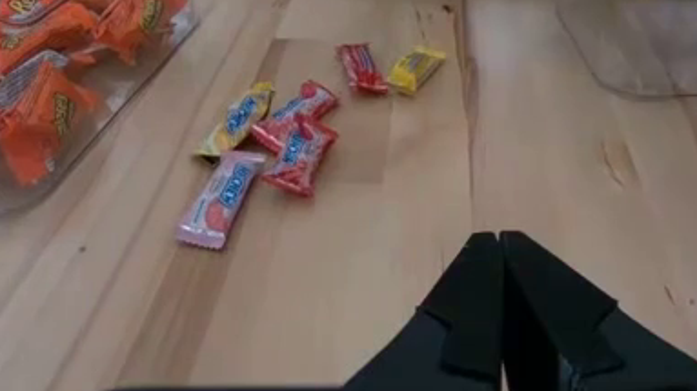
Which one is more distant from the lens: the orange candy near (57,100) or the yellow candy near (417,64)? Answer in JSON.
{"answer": "yellow candy"}
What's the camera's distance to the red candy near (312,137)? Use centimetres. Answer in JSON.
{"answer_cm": 32.3}
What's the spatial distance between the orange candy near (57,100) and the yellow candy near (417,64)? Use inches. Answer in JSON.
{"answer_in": 8.1}
